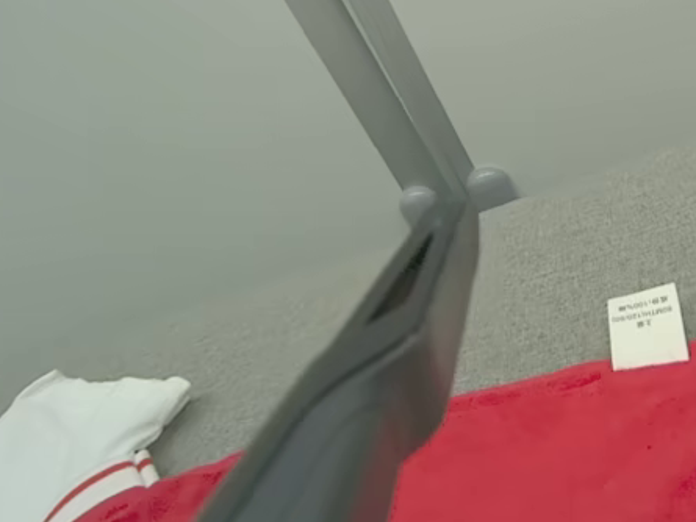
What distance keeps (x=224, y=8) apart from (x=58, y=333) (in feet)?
1.421

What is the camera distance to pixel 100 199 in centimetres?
82.8

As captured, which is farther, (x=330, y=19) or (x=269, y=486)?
(x=330, y=19)

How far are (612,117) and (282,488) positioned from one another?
638 millimetres

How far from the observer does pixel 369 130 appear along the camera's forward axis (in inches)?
28.30

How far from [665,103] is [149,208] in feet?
1.626

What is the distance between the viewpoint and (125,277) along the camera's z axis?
0.885m

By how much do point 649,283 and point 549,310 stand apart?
43mm

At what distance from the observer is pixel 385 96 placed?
2.280 feet

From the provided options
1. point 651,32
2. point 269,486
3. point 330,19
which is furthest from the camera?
point 330,19

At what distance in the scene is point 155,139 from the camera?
0.773 meters

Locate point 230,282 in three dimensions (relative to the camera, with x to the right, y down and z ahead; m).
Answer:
(-0.109, 0.018, 0.860)

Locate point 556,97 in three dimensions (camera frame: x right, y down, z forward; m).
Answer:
(0.175, -0.140, 0.652)

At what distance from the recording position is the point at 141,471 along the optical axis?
1.185 ft

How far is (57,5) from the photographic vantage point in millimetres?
708

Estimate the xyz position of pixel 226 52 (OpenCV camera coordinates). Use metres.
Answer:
(-0.100, -0.177, 0.700)

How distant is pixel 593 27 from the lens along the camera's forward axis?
60.3cm

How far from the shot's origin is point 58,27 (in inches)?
28.40

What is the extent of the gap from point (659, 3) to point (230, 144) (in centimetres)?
40.3

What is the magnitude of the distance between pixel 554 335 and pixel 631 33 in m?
0.396

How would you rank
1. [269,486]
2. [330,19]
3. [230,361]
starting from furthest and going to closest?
[330,19] → [230,361] → [269,486]
